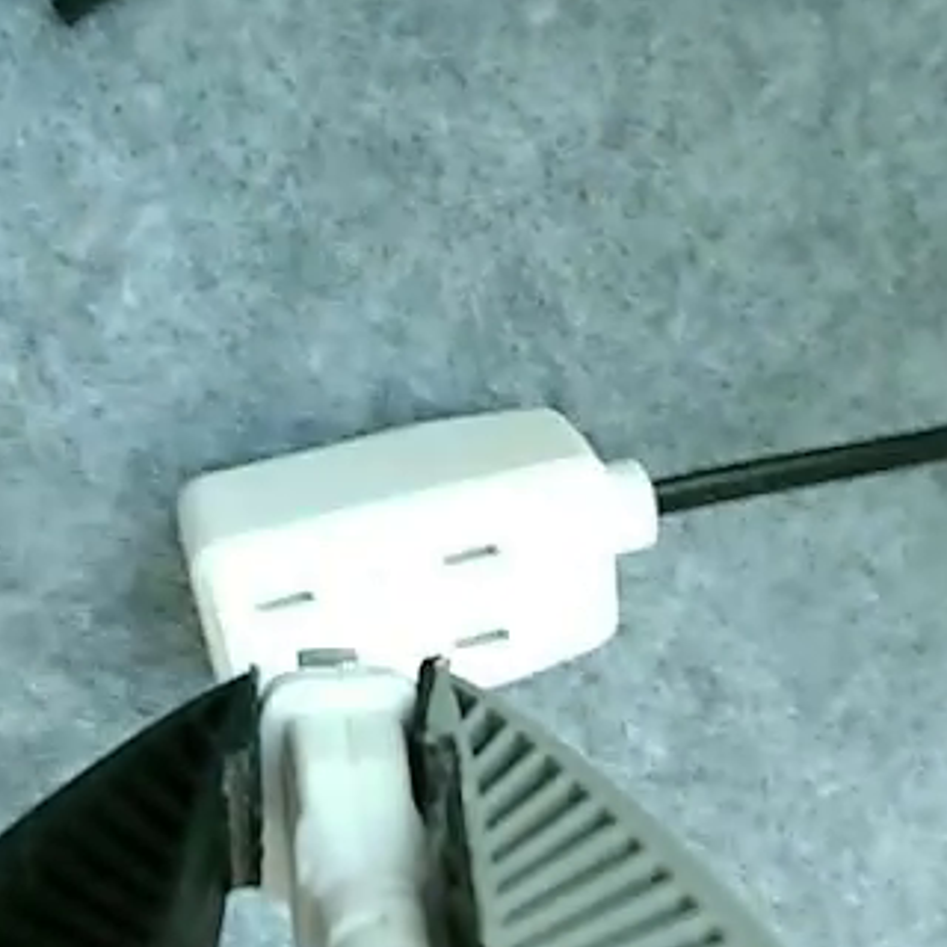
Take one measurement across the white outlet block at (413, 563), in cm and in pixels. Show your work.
Real size ≈ 5.6 cm
Edge pixels: (200, 606), (655, 515)
Size in the image = √((655 - 200)² + (606 - 515)²) = 464 px
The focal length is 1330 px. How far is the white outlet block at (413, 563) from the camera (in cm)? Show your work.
Depth = focal length · real size / size in the image = 1330 · 5.6 / 464 = 16.1 cm
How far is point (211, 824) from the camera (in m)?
0.112
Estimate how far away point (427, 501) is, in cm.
15.2
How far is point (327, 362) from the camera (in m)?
0.163
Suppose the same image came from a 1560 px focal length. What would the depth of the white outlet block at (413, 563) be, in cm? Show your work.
Depth = focal length · real size / size in the image = 1560 · 5.6 / 464 = 18.8 cm
